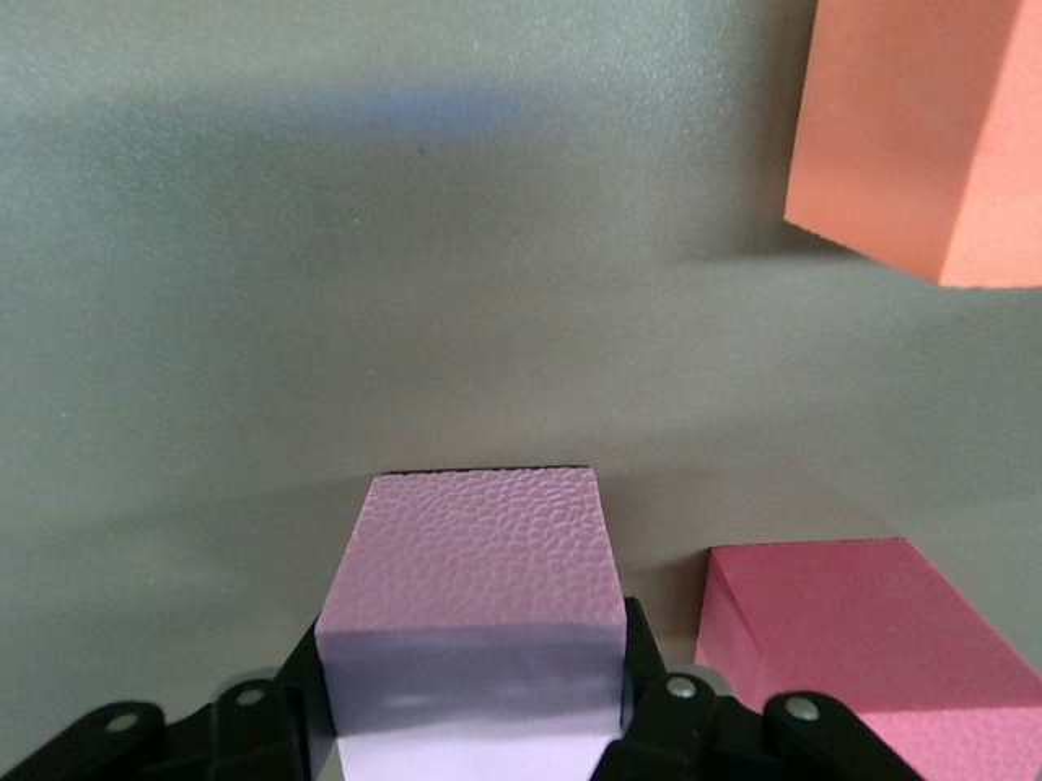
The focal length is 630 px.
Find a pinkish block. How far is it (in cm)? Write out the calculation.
Position in the image: (472, 630)
Edge pixels: (318, 624), (624, 624)
Apparent span = 624 - 318 = 306 px
Actual span ~ 5.8 cm
Depth = focal length * actual span / apparent span = 630 * 5.8 / 306 = 11.9 cm
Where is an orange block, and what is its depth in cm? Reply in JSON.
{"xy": [917, 161], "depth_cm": 9.6}
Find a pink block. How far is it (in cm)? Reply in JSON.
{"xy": [855, 622], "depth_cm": 15.8}
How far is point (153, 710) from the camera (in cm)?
10.7
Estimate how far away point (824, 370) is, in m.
0.163
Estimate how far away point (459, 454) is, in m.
0.172
